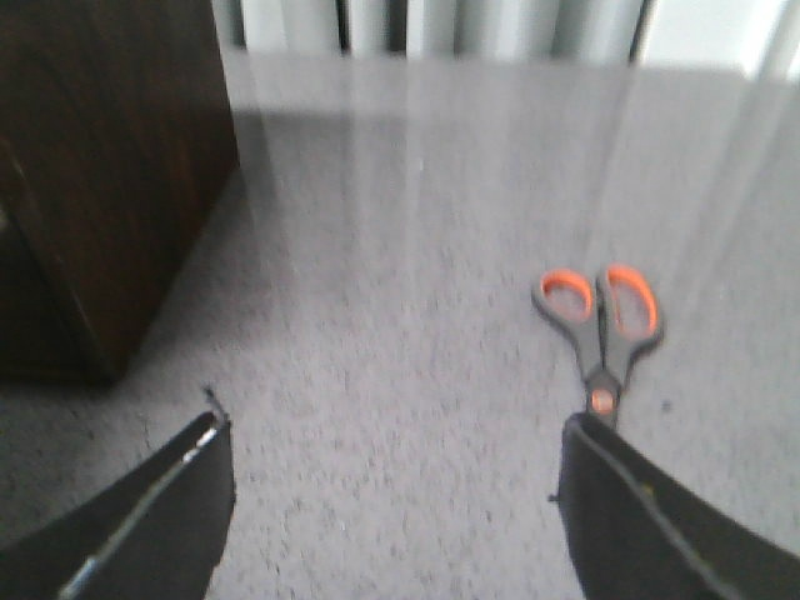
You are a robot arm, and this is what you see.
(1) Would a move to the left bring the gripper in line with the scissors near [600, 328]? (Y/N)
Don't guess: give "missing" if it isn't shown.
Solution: N
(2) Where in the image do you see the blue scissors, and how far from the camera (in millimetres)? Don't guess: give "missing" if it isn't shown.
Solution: missing
